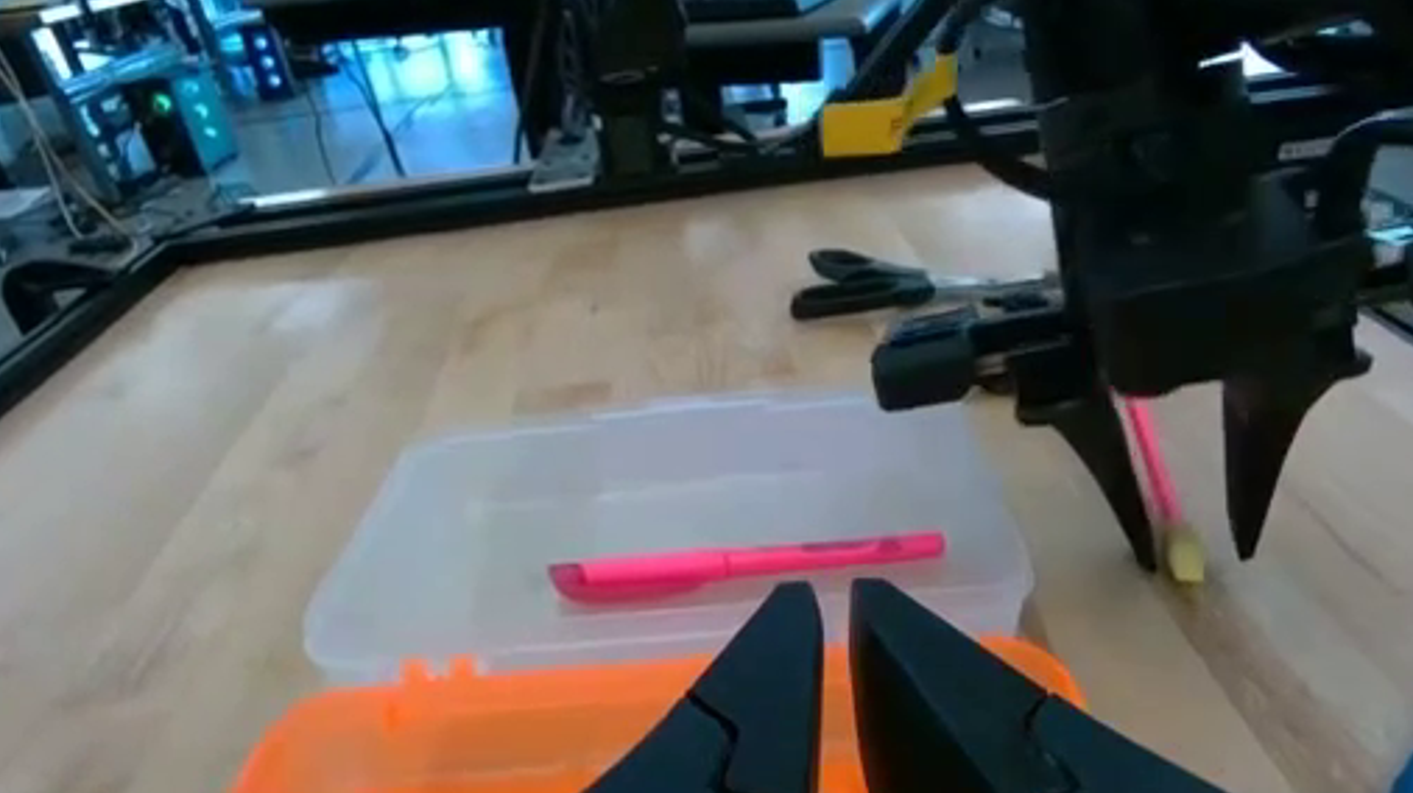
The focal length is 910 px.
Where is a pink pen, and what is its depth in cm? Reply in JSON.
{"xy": [749, 565], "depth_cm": 31.2}
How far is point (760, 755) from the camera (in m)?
0.07
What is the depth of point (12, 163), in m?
3.69
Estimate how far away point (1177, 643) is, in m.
0.28
